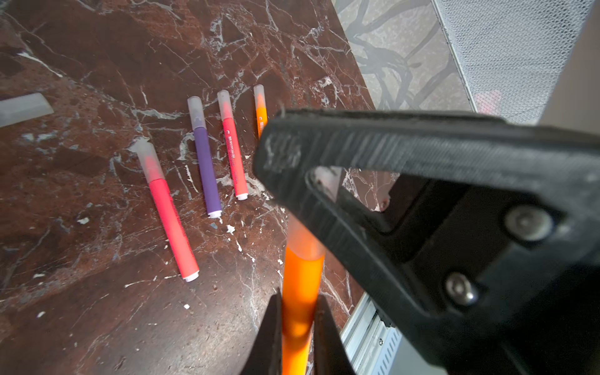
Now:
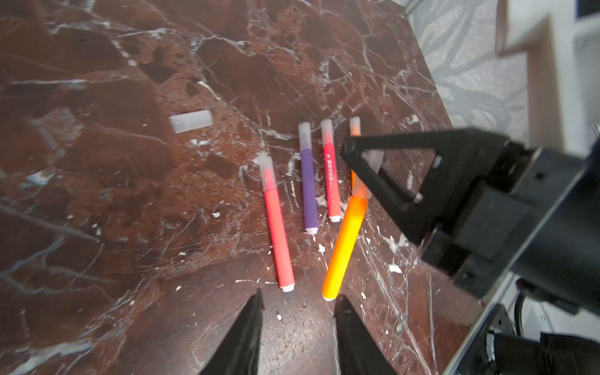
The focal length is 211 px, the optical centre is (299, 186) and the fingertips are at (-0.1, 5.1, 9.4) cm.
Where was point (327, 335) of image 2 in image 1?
[244, 307]
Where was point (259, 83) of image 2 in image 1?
[124, 51]
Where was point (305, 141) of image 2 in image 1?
[197, 118]
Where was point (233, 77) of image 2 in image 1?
[80, 45]
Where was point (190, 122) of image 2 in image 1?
[13, 112]
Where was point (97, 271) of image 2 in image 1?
out of view
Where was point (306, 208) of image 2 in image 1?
[207, 191]
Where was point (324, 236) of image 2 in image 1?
[233, 216]
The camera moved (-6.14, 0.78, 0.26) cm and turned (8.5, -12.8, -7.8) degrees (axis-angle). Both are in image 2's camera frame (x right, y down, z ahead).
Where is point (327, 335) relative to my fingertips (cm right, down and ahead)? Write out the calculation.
Same point in image 1: (244, 307)
Lens distortion: small
Without the rotation = (244, 307) rotated by (-8.5, 12.8, 7.8) degrees = (271, 340)
Disparity in x = 271 − 327 = -56 px
Pixels from centre = 271 − 299 = -28 px
Depth = (focal length × move right − pixels from centre × move ahead) ÷ disparity = (211 × (-6.14) − (-28) × 0.26) ÷ (-56) = (-1295.54 − (-7.28)) ÷ (-56) = -1288.26 ÷ (-56) = 23.0 cm
Right of the camera ≈ 3.1 cm
Down from the camera ≈ 15.2 cm
From the fingertips = (right, down, depth) − fingertips = (3.1, 15.2, 23.0) − (-0.1, 5.1, 9.4) = (3.2, 10.1, 13.6) cm
Is that point where the fingertips would close? no
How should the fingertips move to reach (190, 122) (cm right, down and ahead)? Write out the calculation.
Same point in image 1: (13, 112)
Lens distortion: small
Without the rotation = (13, 112) rotated by (-8.5, 12.8, 7.8) degrees = (132, 131)
Disparity in x = 132 − 190 = -58 px
Pixels from centre = 132 − 299 = -167 px
Depth = (focal length × move right − pixels from centre × move ahead) ÷ disparity = (211 × (-6.14) − (-167) × 0.26) ÷ (-58) = (-1295.54 − (-43.42)) ÷ (-58) = -1252.12 ÷ (-58) = 21.6 cm
Right of the camera ≈ -11.1 cm
Down from the camera ≈ -6.2 cm
From the fingertips = (right, down, depth) − fingertips = (-11.1, -6.2, 21.6) − (-0.1, 5.1, 9.4) = (-11.0, -11.3, 12.2) cm
Is that point where the fingertips would close? no
